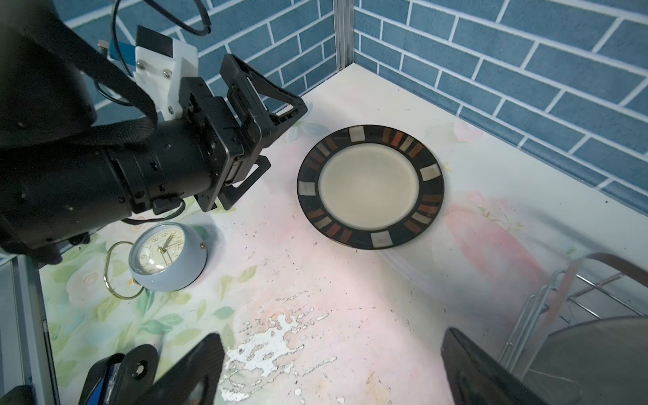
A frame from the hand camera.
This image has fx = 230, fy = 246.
<question>Look at the small grey clock: is the dark-rimmed plate @ (370,186) to its left or its right in the photo?
(A) right
(B) left</question>
<answer>A</answer>
<question>Please say whether the dark-rimmed plate @ (370,186) is narrow enough for gripper fingers that open to 13 centimeters.
(A) No
(B) Yes</question>
<answer>A</answer>
<question>Image-space vertical direction needed to move the dark-rimmed plate @ (370,186) onto the small grey clock: up or down?
(A) up
(B) down</question>
<answer>B</answer>
